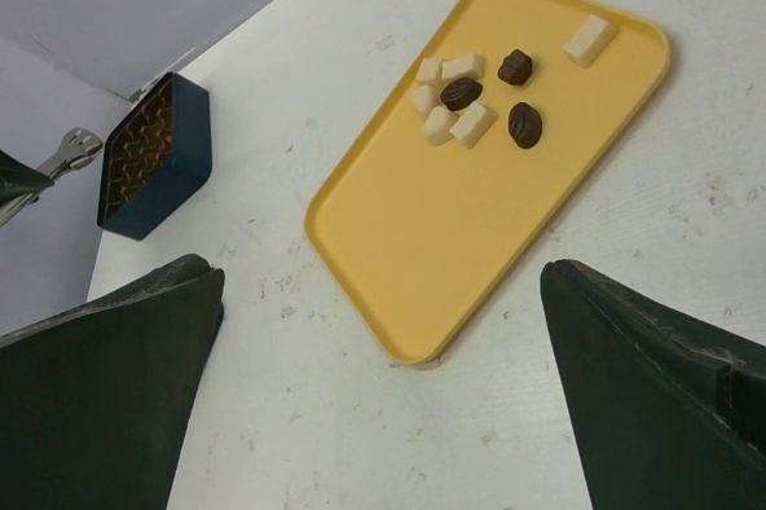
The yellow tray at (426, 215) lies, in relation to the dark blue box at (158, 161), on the right side of it in the image.
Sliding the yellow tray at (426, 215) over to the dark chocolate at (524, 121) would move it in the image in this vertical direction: up.
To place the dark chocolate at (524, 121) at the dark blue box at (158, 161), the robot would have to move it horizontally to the left in the image.
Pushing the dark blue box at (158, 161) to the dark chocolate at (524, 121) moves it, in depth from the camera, closer
